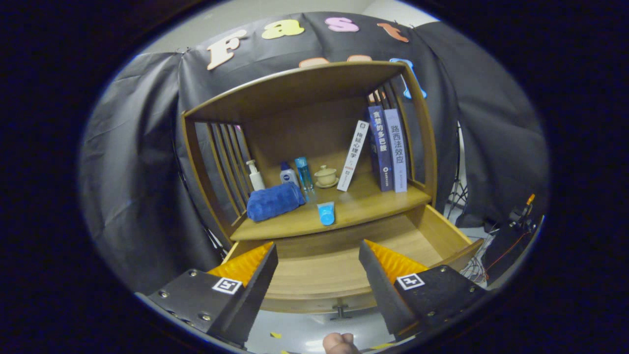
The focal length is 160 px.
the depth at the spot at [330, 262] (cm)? approximately 35.9 cm
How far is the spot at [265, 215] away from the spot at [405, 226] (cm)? approximately 40.5 cm
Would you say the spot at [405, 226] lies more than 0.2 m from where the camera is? yes
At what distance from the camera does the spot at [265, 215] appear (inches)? approximately 16.8 in
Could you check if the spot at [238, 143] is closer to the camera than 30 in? yes
